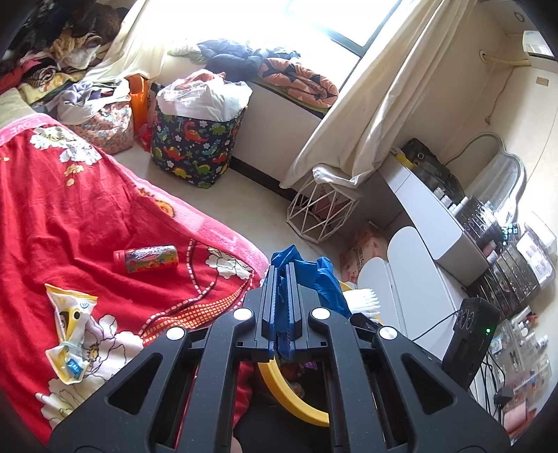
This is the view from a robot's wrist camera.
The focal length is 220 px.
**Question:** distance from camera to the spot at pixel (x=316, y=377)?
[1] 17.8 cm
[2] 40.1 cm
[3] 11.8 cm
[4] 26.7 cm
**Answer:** 2

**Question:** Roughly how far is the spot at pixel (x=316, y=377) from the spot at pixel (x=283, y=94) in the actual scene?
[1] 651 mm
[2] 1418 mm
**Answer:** 2

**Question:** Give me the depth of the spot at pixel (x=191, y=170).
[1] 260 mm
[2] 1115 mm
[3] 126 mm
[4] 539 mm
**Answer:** 2

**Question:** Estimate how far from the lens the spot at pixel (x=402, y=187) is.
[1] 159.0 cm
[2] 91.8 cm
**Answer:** 2

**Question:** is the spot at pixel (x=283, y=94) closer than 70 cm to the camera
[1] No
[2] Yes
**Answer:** 1

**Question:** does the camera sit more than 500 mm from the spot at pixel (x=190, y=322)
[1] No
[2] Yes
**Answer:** 1

